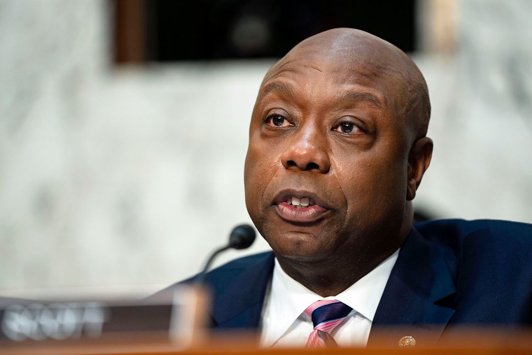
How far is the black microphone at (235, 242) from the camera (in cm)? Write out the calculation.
Edge pixels: (253, 226), (196, 283)
Physical span parallel to the image plane ~ 7.6 cm
Span in pixels = sqrt((253 - 196)**2 + (283 - 226)**2) = 81 px
Focal length ~ 1910 px
Depth = focal length * physical span / span in pixels = 1910 * 7.6 / 81 = 179.2 cm
